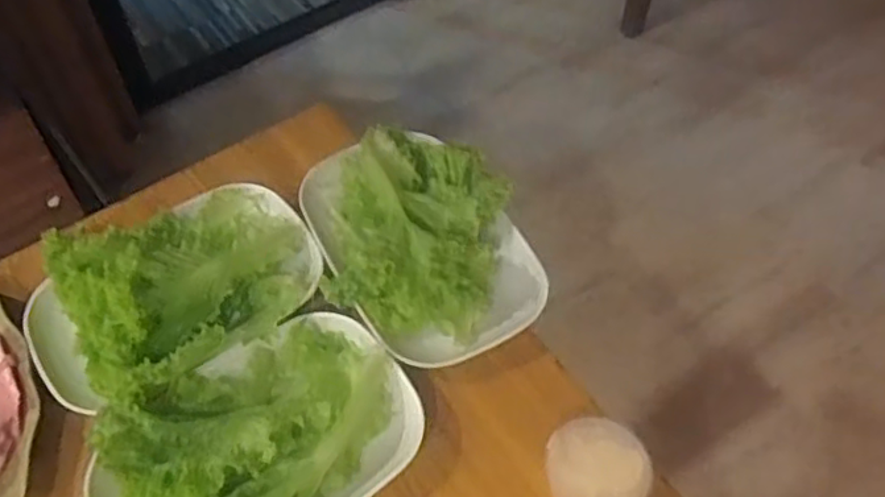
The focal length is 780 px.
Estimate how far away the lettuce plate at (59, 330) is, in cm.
57.7
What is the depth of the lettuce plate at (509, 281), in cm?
60.8
